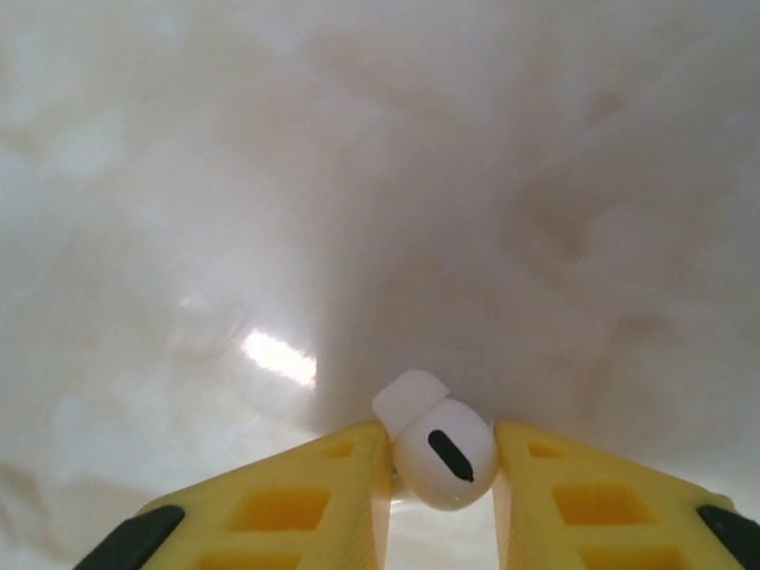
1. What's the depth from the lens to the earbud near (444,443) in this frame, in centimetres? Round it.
8 centimetres
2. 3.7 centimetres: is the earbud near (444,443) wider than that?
No
